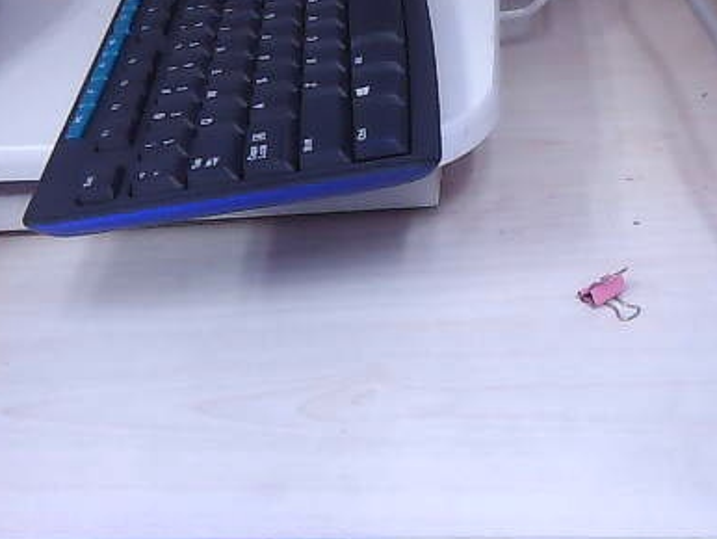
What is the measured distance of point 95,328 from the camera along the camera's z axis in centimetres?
35.0

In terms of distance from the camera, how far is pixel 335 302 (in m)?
0.338

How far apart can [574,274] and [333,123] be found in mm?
112

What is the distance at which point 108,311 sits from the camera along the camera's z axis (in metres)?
0.357

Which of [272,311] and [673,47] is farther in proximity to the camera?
[673,47]

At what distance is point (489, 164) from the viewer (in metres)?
0.397

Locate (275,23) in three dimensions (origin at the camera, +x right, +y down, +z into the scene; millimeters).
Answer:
(-35, -104, 364)

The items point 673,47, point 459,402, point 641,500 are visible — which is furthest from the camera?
point 673,47

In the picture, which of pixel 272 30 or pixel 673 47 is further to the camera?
pixel 673 47

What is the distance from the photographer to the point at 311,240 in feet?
1.221

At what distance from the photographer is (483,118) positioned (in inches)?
13.13

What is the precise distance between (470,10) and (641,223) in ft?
0.433

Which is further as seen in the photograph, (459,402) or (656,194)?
(656,194)

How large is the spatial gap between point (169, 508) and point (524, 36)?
0.351 m

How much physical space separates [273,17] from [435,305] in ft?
0.477

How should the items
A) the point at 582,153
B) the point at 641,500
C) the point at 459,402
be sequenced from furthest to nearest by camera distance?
the point at 582,153, the point at 459,402, the point at 641,500

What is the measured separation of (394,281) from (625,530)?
139 millimetres

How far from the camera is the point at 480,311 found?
0.319 metres

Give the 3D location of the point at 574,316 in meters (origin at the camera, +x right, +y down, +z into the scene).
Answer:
(0.080, 0.018, 0.308)

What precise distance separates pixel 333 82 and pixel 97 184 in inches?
3.62

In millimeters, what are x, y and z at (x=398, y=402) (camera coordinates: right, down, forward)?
(14, 46, 290)

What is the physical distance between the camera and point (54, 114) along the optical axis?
0.380 metres

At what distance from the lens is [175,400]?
310mm
